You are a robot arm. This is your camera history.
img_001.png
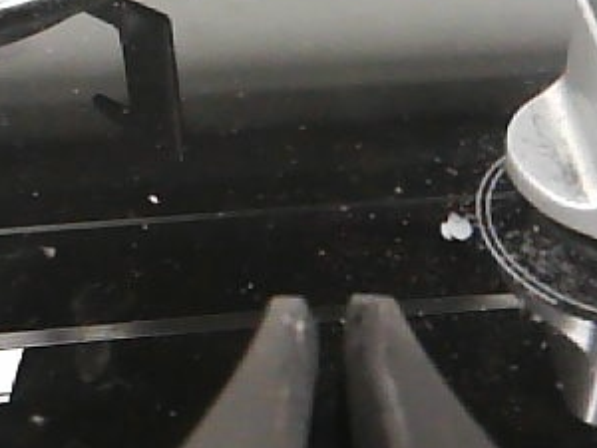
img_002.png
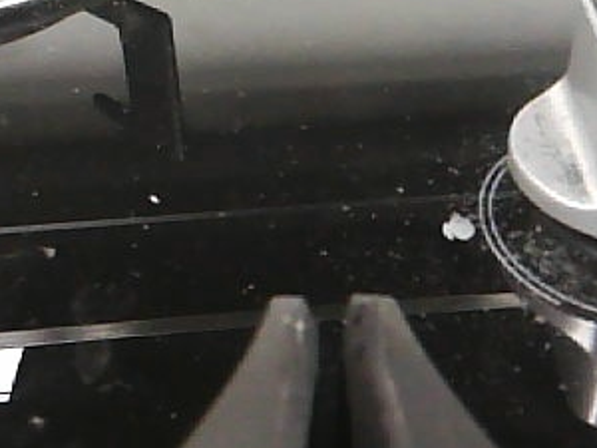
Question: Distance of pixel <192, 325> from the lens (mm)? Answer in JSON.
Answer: {"value_mm": 176}

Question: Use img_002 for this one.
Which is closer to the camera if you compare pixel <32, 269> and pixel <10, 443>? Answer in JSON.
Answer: {"value": "pixel <10, 443>"}

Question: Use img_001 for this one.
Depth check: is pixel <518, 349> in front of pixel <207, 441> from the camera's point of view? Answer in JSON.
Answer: {"value": false}

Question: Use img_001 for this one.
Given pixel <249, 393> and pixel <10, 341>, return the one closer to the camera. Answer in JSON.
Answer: {"value": "pixel <249, 393>"}

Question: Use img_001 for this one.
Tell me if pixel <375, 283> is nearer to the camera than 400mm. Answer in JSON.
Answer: {"value": true}

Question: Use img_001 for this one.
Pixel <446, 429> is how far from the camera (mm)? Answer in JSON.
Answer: {"value_mm": 79}

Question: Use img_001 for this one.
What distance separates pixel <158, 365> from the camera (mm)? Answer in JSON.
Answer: {"value_mm": 171}

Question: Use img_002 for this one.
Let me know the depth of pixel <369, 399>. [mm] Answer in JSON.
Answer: {"value_mm": 89}

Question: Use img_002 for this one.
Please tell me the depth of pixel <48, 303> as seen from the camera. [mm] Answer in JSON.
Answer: {"value_mm": 183}

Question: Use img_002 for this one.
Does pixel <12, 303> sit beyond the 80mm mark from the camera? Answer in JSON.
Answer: {"value": true}

